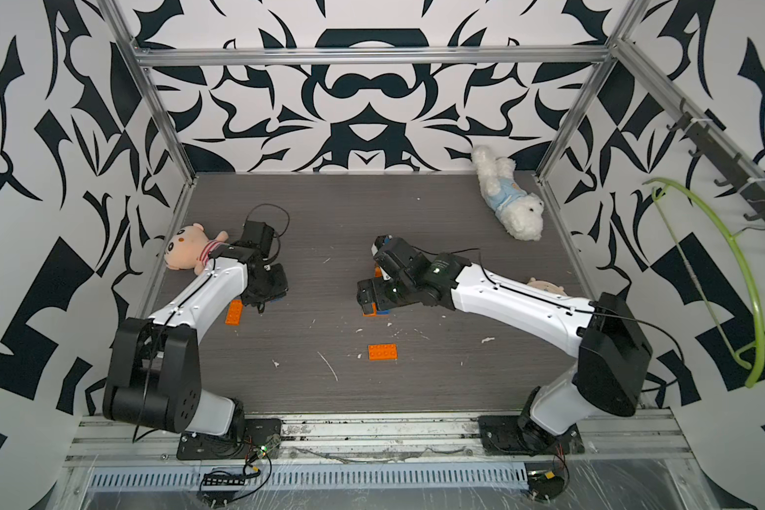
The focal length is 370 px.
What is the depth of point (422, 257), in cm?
65.2
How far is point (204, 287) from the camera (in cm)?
54.0
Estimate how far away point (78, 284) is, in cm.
77.9
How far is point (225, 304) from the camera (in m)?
0.58
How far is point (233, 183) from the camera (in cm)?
125.6
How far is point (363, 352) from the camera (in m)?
0.86
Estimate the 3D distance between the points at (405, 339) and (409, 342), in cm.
1.2
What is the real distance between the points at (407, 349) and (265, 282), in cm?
37.3
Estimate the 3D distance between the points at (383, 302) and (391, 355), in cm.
19.9
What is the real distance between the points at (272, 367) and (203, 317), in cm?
40.8
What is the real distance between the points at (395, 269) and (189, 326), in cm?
33.7
